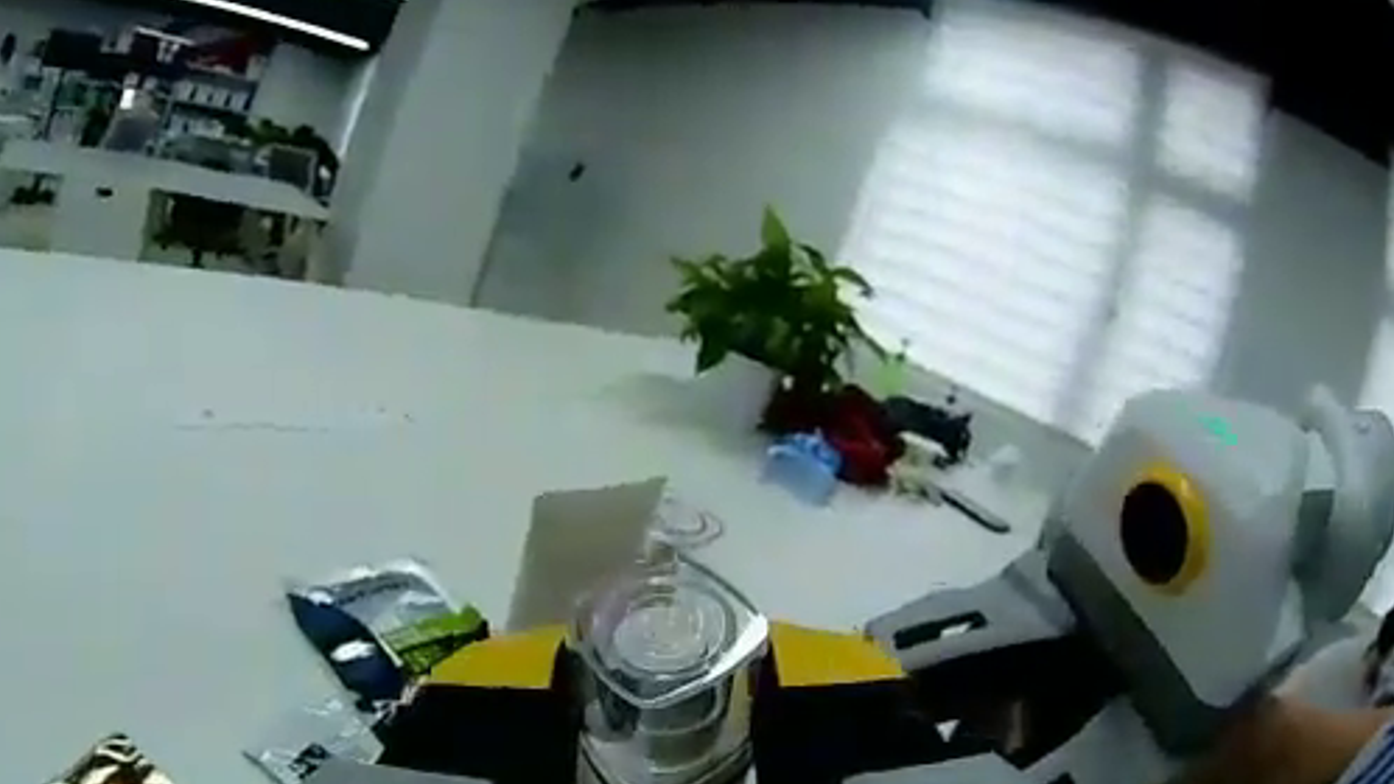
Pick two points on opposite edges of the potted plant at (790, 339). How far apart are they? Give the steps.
True size: about 27.0 cm
Edge pixels: (747, 259), (818, 392)
Size in the image = sqrt((818 - 747)^2 + (392 - 259)^2) = 151 px
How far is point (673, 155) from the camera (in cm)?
293.8
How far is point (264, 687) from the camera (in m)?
0.231
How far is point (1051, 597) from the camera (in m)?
0.129
